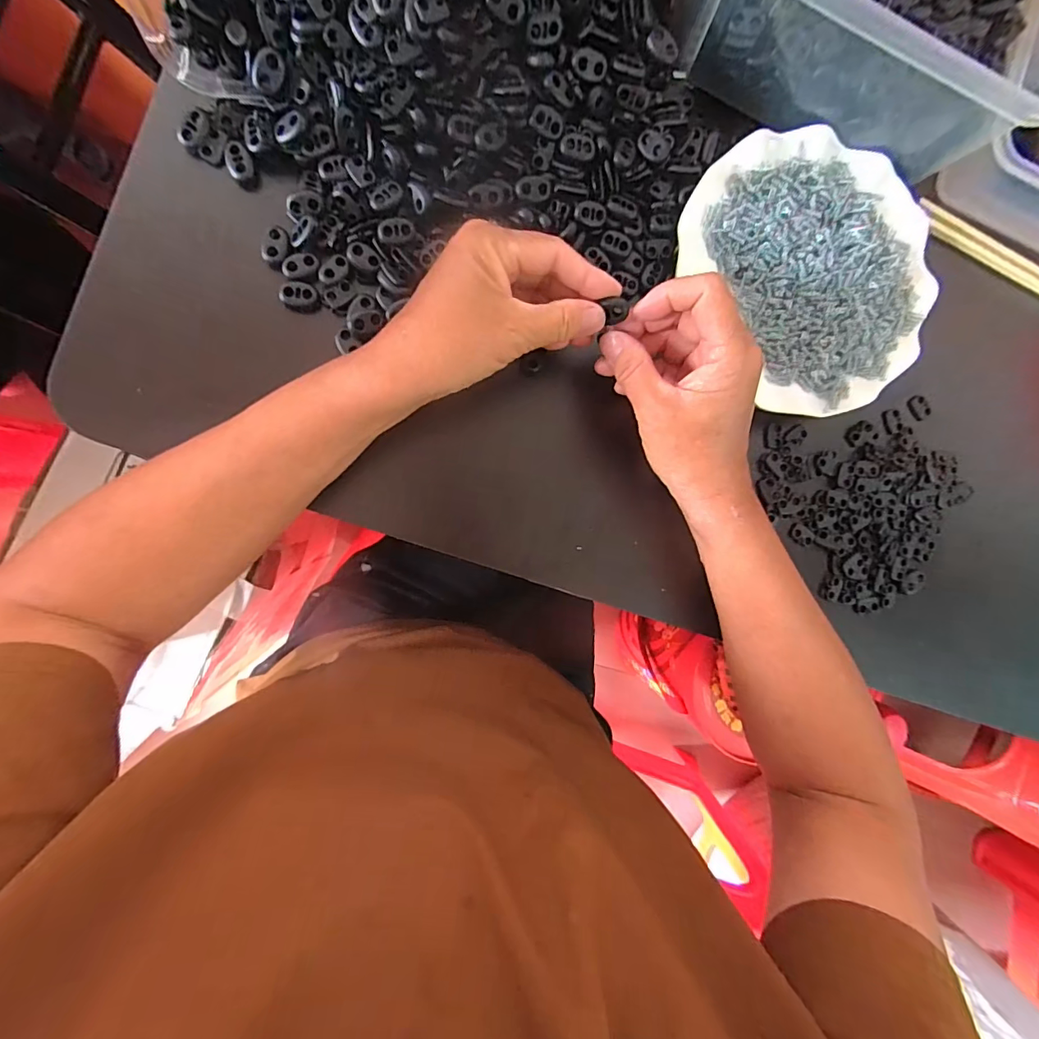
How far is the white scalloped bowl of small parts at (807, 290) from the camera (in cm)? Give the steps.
Endpoints: (808, 125), (808, 418)
Real size ≈ 19.6 cm
Size in the image = 418 - 125 = 293 px
Focal length ≈ 490 px
Distance from the camera = focal length · real size / size in the image = 490 · 19.6 / 293 = 32.8 cm
